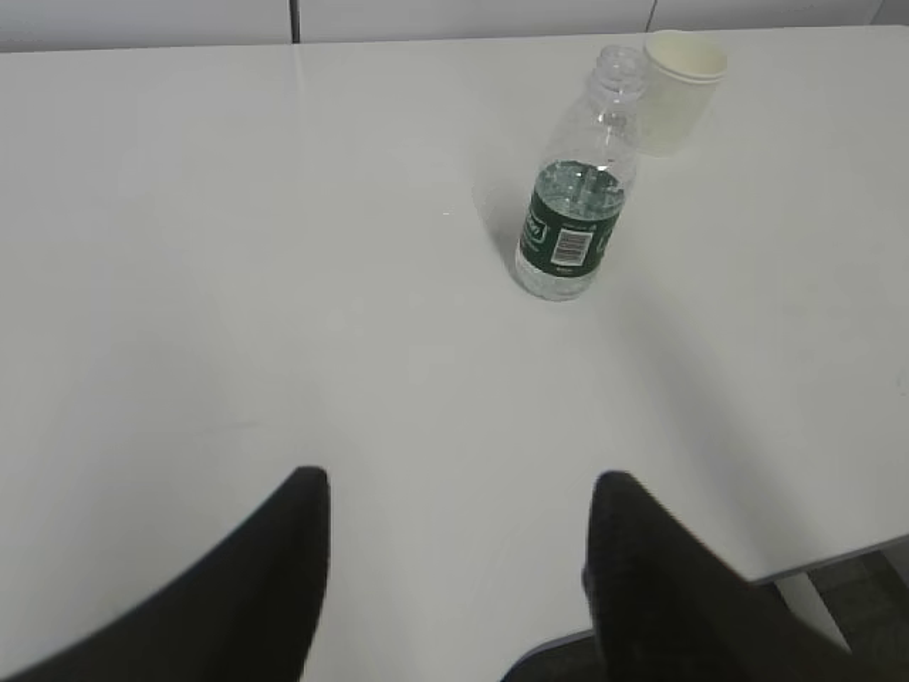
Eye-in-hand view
If a point cloud filter discards everything beyond a cutoff distance, which of the bottle at (585, 178) or the cup could survive while the other is cut?
1. the cup
2. the bottle
2. the bottle
Applying a synthetic depth-of-field filter focused right near the lens, which would lose less detail, the bottle at (585, 178) or the cup?
1. the bottle
2. the cup
1. the bottle
Using screen coordinates where y increases downward, is the dy needed to move a cursor from the bottle at (585, 178) to the cup negative or positive?
1. negative
2. positive
1. negative
